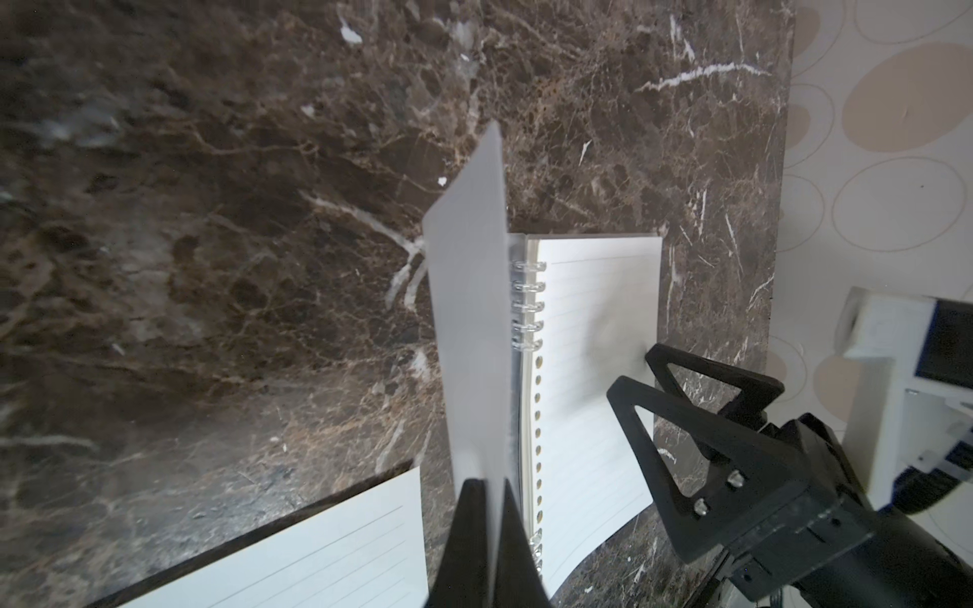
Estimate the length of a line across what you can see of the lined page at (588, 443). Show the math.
True size ~ 21.2 cm
Edges: (584, 556), (596, 237)
Size in pixels = sqrt((596 - 584)**2 + (556 - 237)**2) = 319 px
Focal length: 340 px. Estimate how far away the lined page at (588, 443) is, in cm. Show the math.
Distance = focal length * true size / size in pixels = 340 * 21.2 / 319 = 22.6 cm
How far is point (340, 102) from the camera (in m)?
0.123
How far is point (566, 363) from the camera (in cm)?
20.6
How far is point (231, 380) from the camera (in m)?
0.111
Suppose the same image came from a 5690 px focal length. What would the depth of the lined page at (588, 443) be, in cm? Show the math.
Distance = focal length * true size / size in pixels = 5690 * 21.2 / 319 = 378.1 cm
